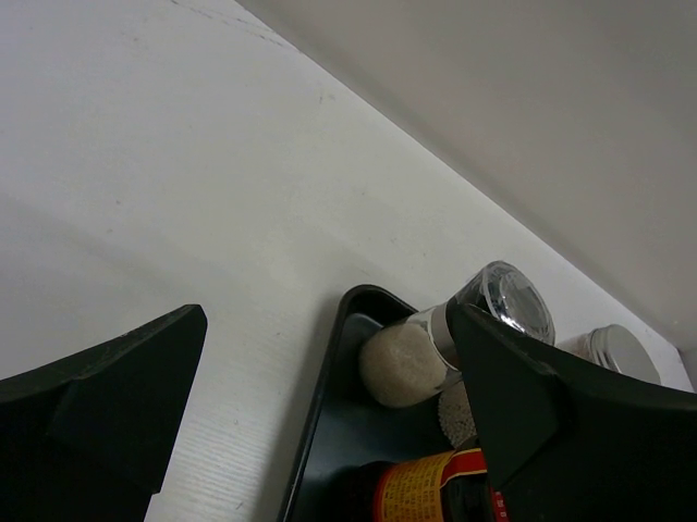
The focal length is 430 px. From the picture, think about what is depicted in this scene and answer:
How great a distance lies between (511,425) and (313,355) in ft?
0.735

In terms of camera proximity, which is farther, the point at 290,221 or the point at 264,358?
the point at 290,221

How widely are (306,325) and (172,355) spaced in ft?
0.662

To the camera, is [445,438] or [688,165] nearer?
[445,438]

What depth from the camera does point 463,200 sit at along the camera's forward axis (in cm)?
57.3

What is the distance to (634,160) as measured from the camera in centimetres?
56.8

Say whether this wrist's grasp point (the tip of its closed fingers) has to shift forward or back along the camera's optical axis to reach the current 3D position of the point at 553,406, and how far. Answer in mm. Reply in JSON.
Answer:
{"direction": "back", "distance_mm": 71}

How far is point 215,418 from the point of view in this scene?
25.2 centimetres

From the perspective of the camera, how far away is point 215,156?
0.354 m

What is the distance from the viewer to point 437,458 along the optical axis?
22.0 cm

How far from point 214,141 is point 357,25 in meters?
0.280

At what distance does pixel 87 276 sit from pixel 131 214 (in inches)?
2.15

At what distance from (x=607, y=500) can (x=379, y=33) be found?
55.8 centimetres

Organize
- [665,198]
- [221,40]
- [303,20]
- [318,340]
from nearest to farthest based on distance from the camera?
[318,340] → [221,40] → [303,20] → [665,198]

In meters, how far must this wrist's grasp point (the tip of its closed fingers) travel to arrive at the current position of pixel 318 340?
0.177

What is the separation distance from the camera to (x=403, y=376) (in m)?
0.297

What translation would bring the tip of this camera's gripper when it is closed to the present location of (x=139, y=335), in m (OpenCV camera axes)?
(-0.048, 0.001, -0.038)

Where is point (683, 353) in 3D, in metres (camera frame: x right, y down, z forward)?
(0.655, 0.166, 0.802)

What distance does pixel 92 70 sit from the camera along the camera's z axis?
32.4 centimetres

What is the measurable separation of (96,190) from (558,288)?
1.929ft

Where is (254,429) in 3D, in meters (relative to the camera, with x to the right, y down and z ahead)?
(-0.053, 0.100, 0.262)

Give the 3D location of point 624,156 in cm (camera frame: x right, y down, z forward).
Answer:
(38.3, -15.0, 56.6)

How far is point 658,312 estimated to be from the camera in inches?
29.91

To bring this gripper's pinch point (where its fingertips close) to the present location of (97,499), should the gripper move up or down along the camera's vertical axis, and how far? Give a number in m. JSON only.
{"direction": "down", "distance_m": 0.032}

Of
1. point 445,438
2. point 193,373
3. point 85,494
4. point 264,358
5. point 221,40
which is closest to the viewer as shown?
point 85,494

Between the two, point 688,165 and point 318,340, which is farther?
point 688,165

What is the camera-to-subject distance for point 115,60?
34.3 cm
